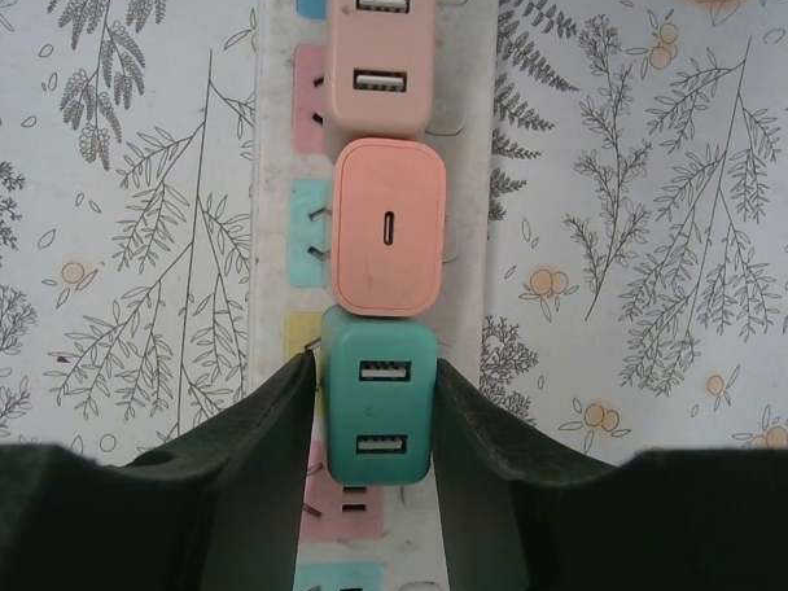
Prompt: Between the pink plug near <376, 58> and the power strip, which sits farther from the robot's fingertips?
Response: The pink plug.

Prompt: Where the power strip near <467, 253> currently is, that's where the salmon plug near <389, 227> should go; what's the move in the camera's left/right, up/down and forward/back directions? Use inches.
Response: 1.1 inches to the right, 0.1 inches down, 1.8 inches forward.

Prompt: How far should the teal plug near <379, 416> move left/right, up/down and forward/back, in the camera's frame, to reach where the salmon plug near <389, 227> is? Use inches.
Response: 0.1 inches to the right, 1.8 inches up, 0.1 inches forward.

